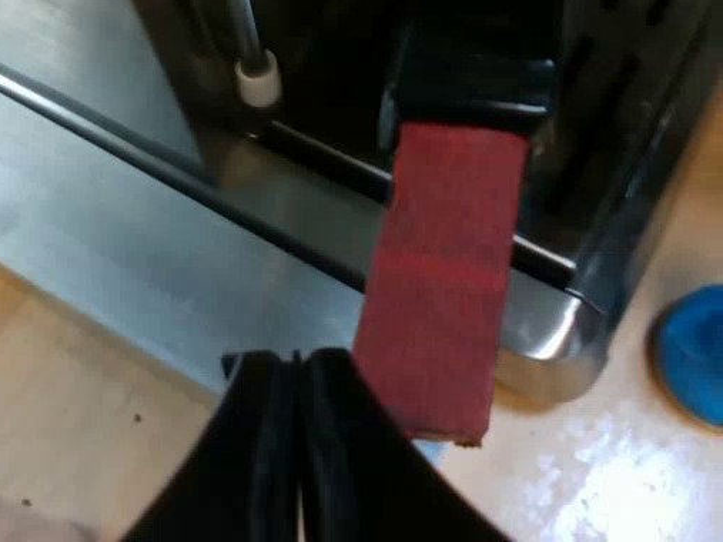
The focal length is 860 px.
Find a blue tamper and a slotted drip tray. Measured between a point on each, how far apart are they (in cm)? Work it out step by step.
Blue tamper: at (692, 351), depth: about 28.7 cm
Slotted drip tray: at (638, 13), depth: about 29.2 cm
Difference across the image: about 11.4 cm
Depth difference = 29.2 - 28.7 = 0.5 cm
Total distance = sqrt(difference across the image^2 + depth difference^2) = sqrt(11.4^2 + 0.5^2) = 11.4 cm
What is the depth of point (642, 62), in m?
0.285
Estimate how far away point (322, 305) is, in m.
0.268
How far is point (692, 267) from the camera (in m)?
0.315
